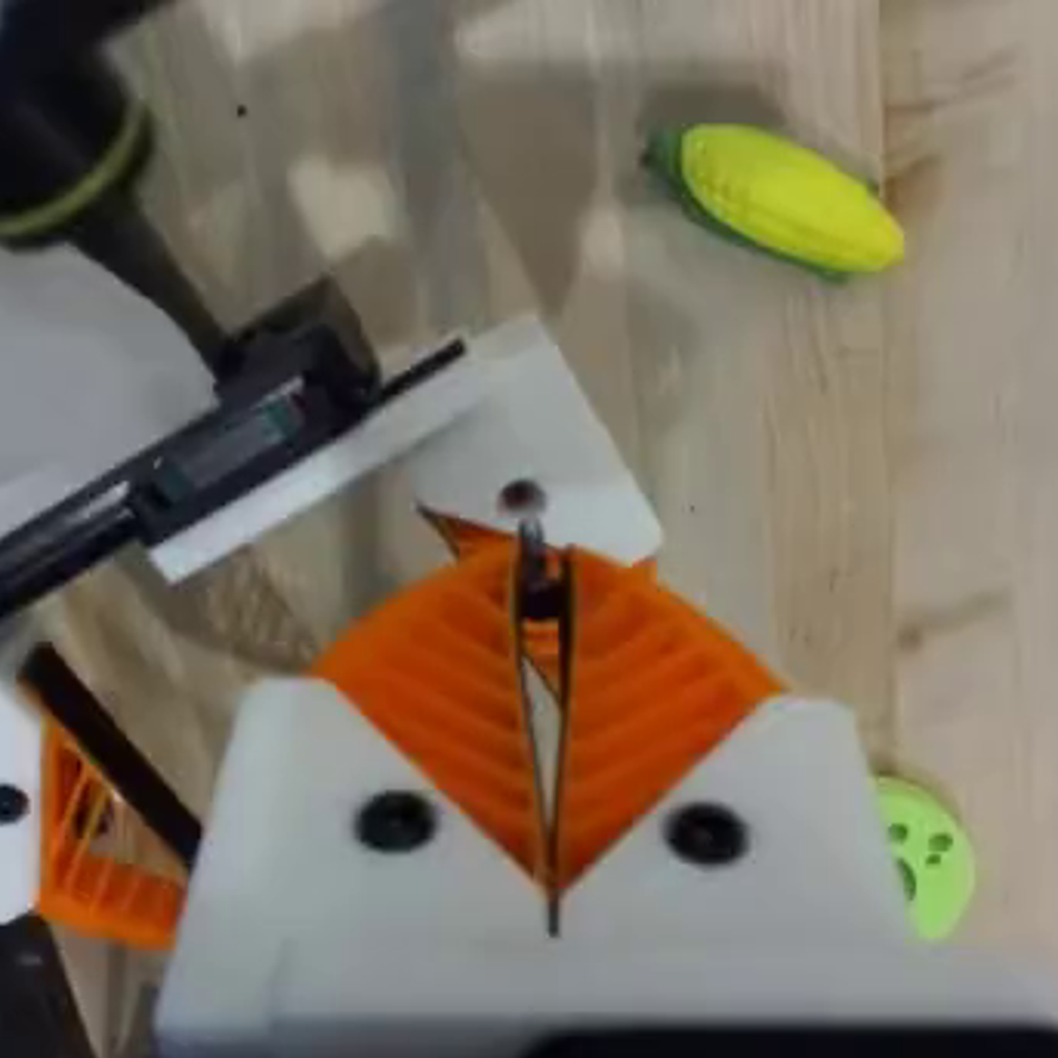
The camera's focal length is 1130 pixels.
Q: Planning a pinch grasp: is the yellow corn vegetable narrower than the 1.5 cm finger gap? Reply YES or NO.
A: NO.
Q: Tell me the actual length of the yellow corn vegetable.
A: 9.0 cm.
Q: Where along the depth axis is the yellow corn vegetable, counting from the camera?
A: 35.2 cm.
